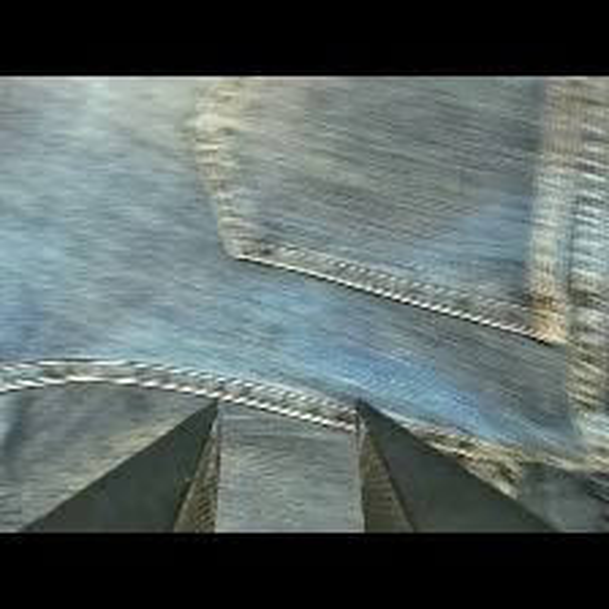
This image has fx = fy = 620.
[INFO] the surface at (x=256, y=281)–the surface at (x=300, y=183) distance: 51 millimeters
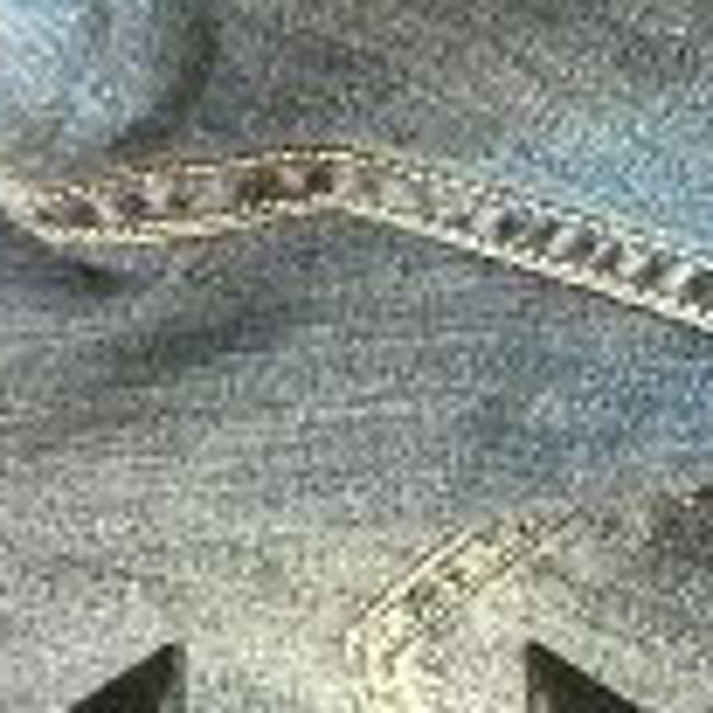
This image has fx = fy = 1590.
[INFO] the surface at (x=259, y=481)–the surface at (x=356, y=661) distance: 42 millimeters
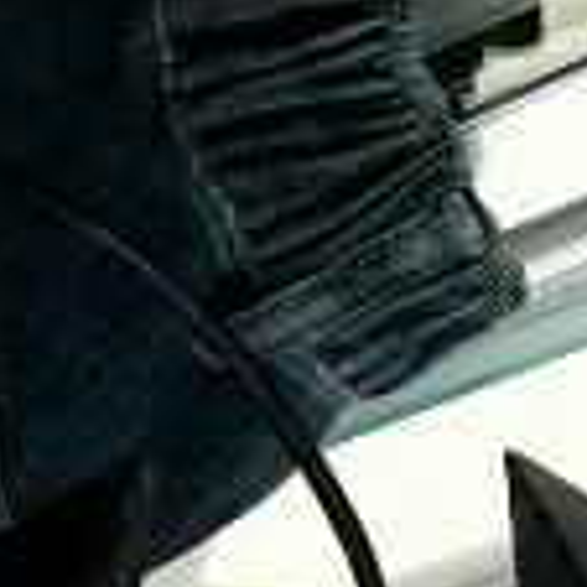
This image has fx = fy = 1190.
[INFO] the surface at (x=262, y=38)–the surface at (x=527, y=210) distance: 73 millimeters
